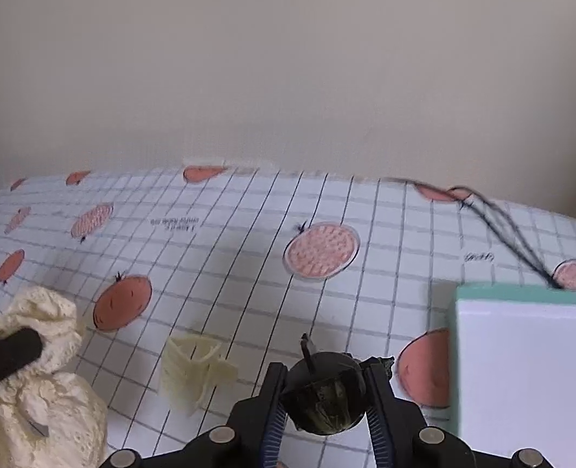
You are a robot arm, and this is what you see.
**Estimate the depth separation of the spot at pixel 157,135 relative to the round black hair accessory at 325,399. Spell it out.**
Forty-two centimetres

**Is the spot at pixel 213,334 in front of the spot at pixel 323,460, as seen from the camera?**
No

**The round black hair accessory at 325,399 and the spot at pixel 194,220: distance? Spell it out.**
Thirty centimetres

